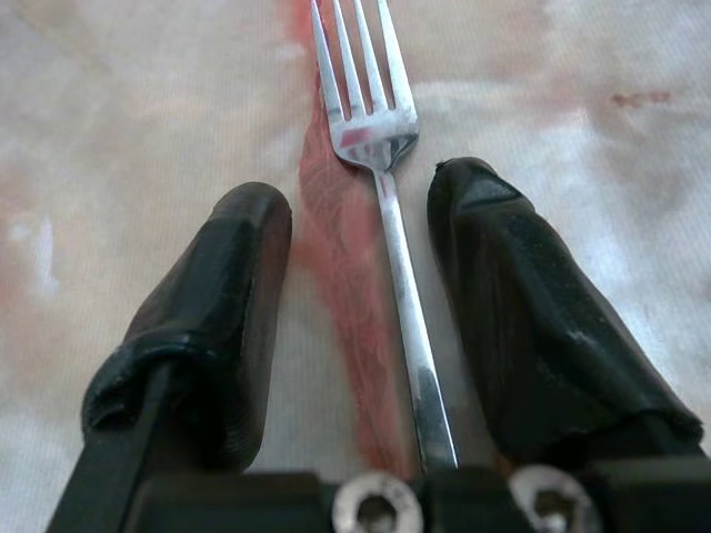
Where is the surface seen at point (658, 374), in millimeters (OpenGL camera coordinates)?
(45, -17, -66)

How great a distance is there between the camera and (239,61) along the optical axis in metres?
0.15

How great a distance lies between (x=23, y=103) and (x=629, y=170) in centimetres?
20.0

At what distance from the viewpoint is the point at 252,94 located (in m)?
0.14

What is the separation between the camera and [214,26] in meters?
0.16

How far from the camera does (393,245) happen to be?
100 mm

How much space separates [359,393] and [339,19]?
118mm

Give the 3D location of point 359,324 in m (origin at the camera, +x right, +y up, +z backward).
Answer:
(0.001, -0.014, -0.095)

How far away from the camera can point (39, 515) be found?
0.301 feet

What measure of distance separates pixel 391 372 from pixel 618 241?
5.6 centimetres

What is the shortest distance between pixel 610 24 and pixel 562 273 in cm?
9.2

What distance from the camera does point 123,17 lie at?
0.589 ft

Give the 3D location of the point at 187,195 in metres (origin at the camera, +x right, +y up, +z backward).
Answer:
(-0.046, 0.018, -0.124)

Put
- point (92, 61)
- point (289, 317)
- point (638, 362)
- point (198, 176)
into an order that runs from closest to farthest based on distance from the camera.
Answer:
point (638, 362)
point (289, 317)
point (198, 176)
point (92, 61)

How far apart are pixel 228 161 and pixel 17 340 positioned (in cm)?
7.1

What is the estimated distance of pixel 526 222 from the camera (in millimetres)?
87

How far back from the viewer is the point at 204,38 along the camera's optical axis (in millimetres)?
159

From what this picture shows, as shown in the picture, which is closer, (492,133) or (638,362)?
(638,362)

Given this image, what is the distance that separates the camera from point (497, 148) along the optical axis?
111mm

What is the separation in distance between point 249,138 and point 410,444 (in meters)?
0.09

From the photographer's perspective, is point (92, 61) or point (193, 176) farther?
point (92, 61)

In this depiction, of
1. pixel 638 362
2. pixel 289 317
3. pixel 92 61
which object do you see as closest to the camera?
pixel 638 362

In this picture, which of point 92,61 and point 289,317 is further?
point 92,61
